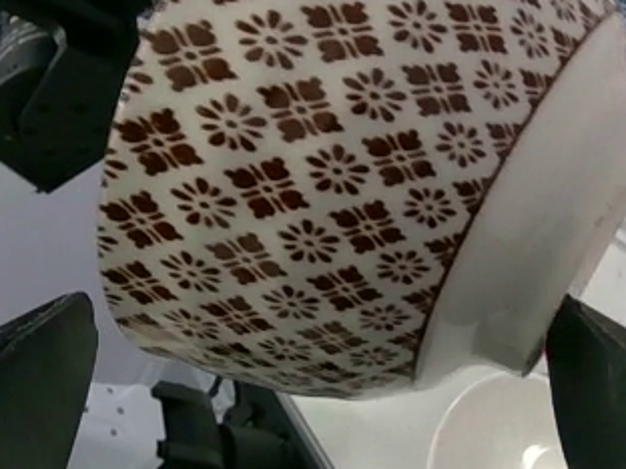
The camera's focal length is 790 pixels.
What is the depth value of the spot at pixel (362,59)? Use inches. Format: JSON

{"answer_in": 3.8}

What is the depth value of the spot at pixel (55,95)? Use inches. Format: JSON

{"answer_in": 12.5}

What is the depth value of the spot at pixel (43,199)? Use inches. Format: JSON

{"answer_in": 31.9}

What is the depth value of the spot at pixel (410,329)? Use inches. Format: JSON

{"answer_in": 4.4}

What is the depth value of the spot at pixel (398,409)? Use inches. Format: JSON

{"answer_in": 23.8}

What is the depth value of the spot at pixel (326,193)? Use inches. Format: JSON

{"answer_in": 3.9}

